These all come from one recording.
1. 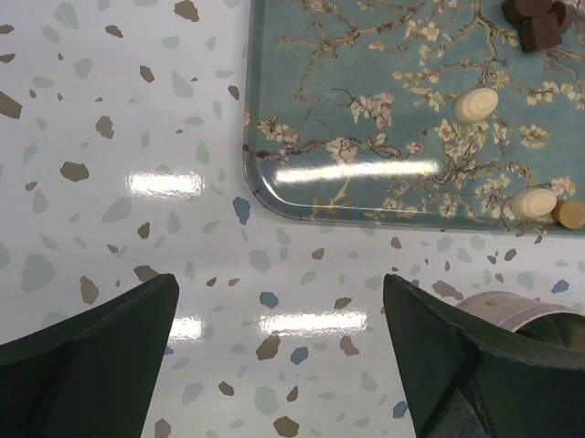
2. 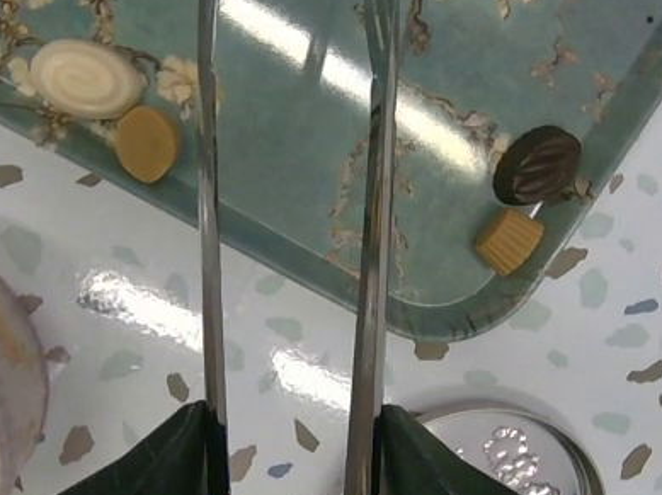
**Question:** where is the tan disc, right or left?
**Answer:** Left

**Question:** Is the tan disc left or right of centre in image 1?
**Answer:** Right

